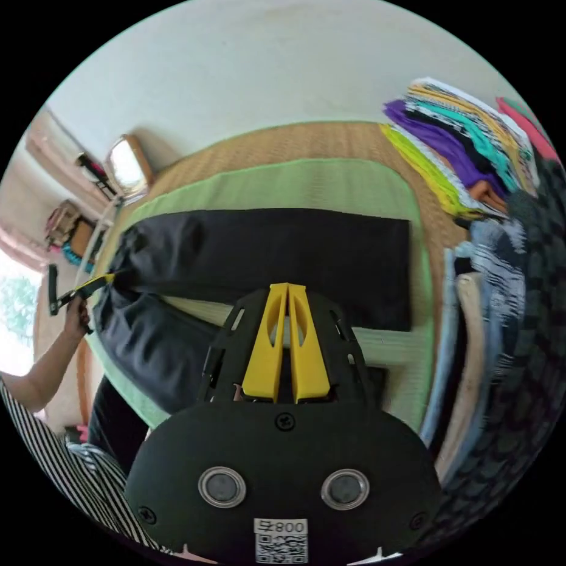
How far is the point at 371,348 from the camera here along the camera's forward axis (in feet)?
0.672

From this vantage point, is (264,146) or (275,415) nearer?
(275,415)

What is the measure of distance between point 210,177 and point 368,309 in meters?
0.566

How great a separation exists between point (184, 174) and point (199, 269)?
20.35 inches

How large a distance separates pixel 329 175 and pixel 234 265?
27.9 cm

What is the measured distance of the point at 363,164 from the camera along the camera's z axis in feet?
1.020

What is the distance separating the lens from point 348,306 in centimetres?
22.2

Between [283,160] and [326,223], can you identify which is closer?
[326,223]

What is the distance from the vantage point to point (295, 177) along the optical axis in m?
0.349

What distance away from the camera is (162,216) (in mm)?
447

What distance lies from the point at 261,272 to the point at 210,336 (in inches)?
5.55

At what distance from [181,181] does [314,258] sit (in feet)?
2.048

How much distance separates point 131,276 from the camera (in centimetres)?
40.2

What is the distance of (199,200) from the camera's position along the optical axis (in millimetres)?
428

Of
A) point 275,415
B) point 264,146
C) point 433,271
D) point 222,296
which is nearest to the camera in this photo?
point 275,415

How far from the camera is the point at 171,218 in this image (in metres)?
0.419

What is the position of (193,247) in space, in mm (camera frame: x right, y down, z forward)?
(-204, -83, 352)

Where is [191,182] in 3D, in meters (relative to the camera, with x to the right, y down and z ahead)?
(-0.322, -0.354, 0.490)

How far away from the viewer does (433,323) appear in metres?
0.183

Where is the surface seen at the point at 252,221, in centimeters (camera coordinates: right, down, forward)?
(-6.0, -12.2, 32.2)

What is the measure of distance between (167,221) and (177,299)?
0.265 m

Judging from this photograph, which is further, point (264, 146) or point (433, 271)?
point (264, 146)

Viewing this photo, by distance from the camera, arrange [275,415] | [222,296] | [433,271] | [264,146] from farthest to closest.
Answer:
[264,146] > [222,296] > [433,271] > [275,415]
